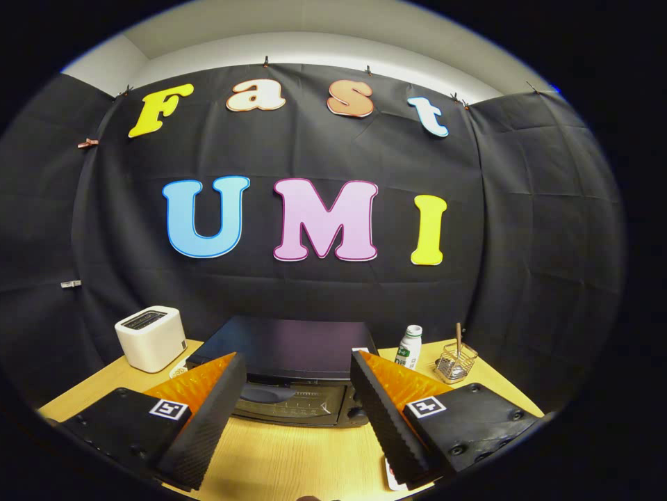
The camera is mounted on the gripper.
How much is the distance from the small white bottle near x=410, y=346 to the surface at x=435, y=181 (centimetres)?
About 75.8 cm

Which one is more in the foreground, the small white bottle near x=410, y=346 or the oven near x=289, y=376?
The oven

From the camera, how far is the knob near x=356, y=415 (centimetres)?
About 29.1 cm

